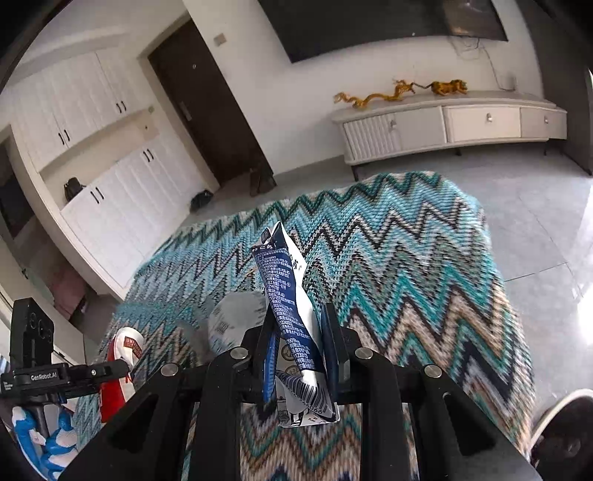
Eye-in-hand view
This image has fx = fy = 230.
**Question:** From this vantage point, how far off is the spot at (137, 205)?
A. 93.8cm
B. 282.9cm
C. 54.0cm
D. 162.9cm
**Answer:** D.

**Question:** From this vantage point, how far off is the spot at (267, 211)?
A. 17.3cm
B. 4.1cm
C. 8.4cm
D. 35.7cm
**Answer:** D.

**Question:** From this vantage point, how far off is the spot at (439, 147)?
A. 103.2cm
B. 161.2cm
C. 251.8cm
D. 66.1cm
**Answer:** A.

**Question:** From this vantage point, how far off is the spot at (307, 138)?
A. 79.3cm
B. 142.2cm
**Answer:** B.

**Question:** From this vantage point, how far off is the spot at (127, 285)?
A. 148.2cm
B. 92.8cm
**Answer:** A.

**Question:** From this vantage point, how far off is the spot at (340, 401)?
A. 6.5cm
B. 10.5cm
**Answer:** A.

